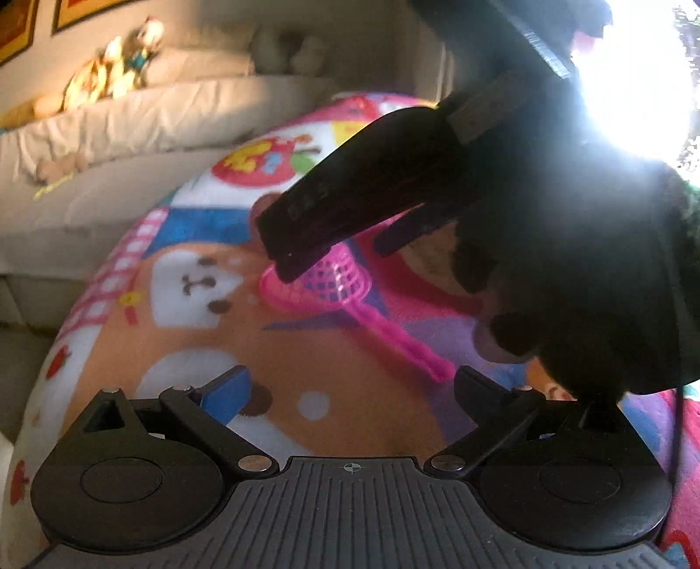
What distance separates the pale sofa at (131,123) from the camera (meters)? about 0.931m
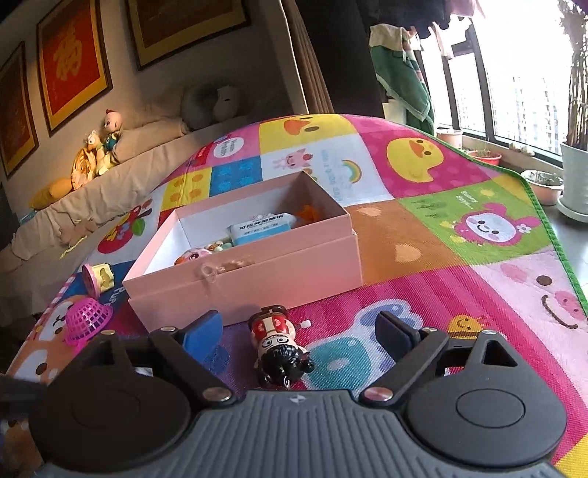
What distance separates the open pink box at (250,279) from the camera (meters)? about 0.207m
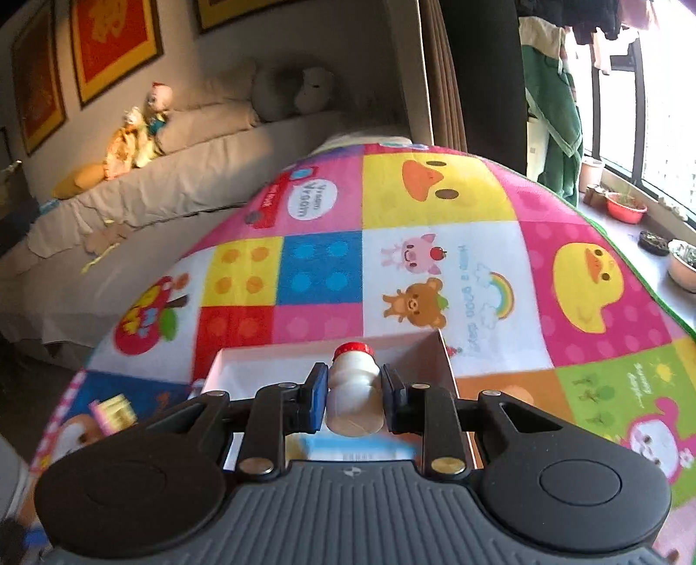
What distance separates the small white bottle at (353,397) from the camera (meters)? about 0.118m
